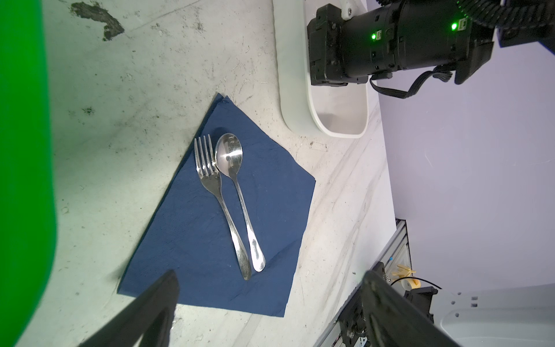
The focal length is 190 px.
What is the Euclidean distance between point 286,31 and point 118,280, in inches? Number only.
12.1
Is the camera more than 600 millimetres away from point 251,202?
no
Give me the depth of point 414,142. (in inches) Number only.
21.8
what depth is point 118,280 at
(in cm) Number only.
16.1
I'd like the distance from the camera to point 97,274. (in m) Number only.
0.153
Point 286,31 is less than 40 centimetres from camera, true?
yes
